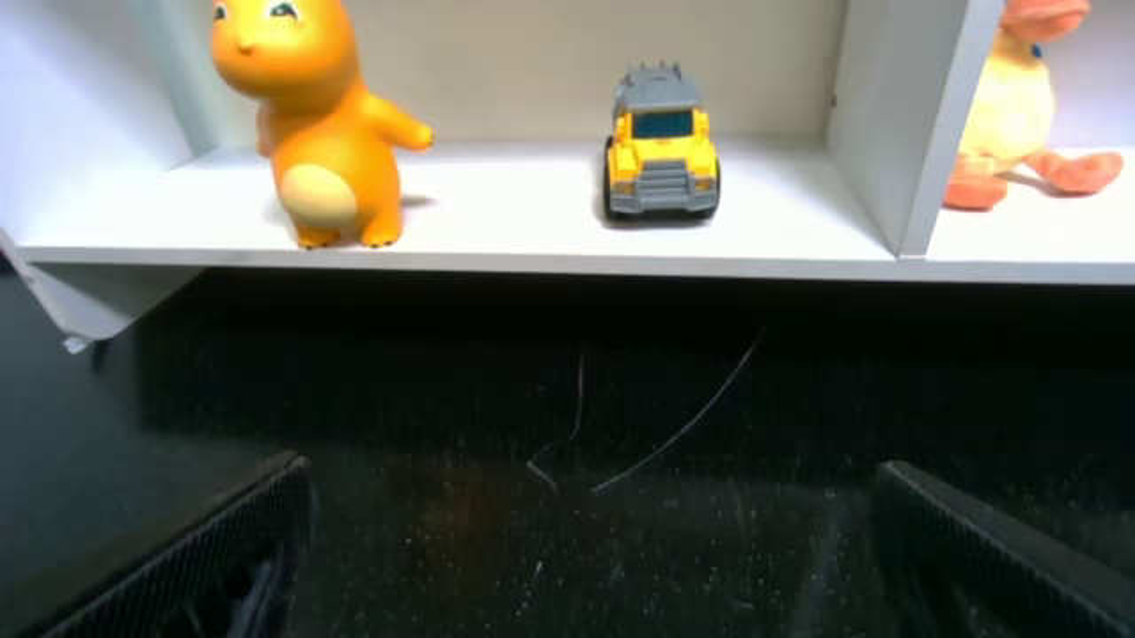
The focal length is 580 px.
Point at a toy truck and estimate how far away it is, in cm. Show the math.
Position in the image: (660, 142)
Opposite edges: (607, 141), (708, 139)
Size in pixels = sqrt((708 - 607)^2 + (141 - 139)^2) = 101 px
Actual size: about 5.5 cm
Distance from the camera = focal length * actual size / size in pixels = 580 * 5.5 / 101 = 31.6 cm
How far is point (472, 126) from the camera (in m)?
0.472
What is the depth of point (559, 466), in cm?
30.5
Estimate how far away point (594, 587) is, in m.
0.246
